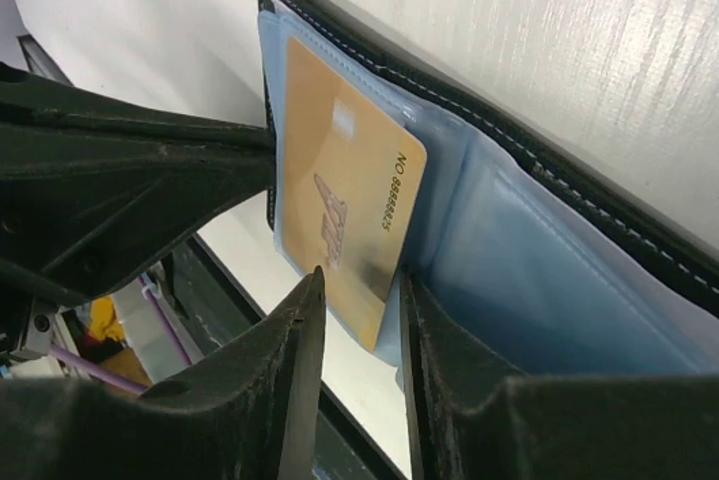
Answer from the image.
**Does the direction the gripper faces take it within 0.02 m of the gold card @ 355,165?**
no

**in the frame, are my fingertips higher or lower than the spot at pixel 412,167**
lower

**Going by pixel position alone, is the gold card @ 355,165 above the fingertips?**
yes

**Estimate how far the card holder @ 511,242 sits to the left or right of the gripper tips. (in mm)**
32 mm right

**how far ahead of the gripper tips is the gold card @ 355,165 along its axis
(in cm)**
1.6 cm

